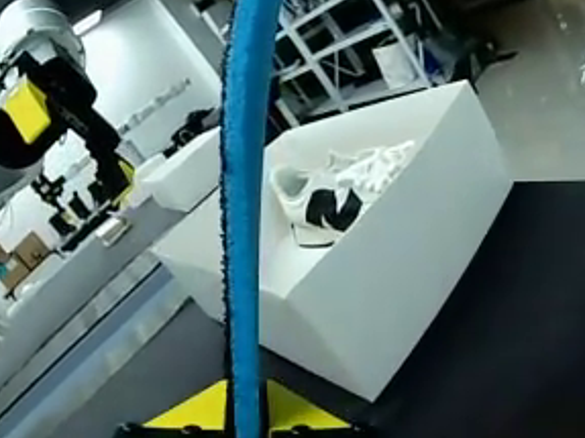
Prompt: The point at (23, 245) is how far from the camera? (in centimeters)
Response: 362.5 cm

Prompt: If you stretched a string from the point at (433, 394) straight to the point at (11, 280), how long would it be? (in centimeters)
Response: 436.0 cm

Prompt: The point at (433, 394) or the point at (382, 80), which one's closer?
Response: the point at (433, 394)

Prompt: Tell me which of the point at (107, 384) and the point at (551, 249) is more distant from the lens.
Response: the point at (107, 384)

